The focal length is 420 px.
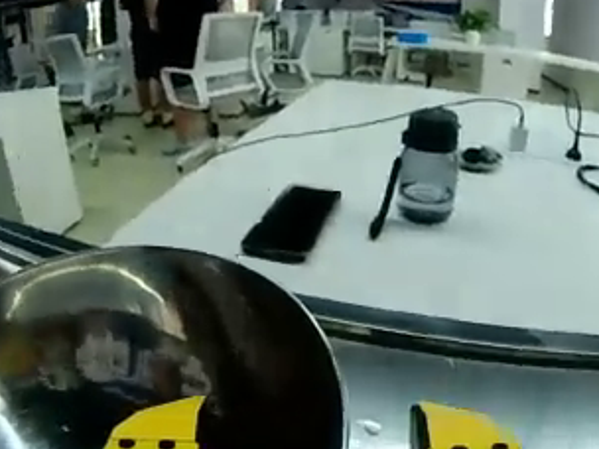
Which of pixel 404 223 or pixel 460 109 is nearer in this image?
pixel 404 223

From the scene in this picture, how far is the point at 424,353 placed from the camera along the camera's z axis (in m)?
0.249

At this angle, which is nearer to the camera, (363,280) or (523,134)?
(363,280)

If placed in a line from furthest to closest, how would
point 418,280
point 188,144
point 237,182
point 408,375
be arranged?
point 188,144
point 237,182
point 418,280
point 408,375

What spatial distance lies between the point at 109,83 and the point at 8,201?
1.478 metres

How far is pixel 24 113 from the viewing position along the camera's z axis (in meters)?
1.542

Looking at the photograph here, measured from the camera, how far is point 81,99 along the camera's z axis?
259.7cm

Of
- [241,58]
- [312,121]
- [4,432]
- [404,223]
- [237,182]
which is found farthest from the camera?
[241,58]

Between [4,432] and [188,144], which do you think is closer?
[4,432]

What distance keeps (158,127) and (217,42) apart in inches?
60.32

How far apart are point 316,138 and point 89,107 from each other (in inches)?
97.87

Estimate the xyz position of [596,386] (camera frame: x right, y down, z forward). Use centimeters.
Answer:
(18.5, 10.7, 20.1)

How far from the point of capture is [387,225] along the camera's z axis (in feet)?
1.581

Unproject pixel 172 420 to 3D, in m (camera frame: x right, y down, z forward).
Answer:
(-0.031, 0.048, 0.091)

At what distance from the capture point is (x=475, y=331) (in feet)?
0.818

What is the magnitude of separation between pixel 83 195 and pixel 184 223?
2232 mm

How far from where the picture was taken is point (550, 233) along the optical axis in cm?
45.3

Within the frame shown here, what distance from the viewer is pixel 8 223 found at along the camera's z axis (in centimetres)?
40.6

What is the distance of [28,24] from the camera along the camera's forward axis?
3.979m

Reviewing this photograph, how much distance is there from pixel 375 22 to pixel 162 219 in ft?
16.099

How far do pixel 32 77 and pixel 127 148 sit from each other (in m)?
1.663

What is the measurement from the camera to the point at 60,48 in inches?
95.22

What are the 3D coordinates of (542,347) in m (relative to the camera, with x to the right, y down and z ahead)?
(0.155, 0.082, 0.229)
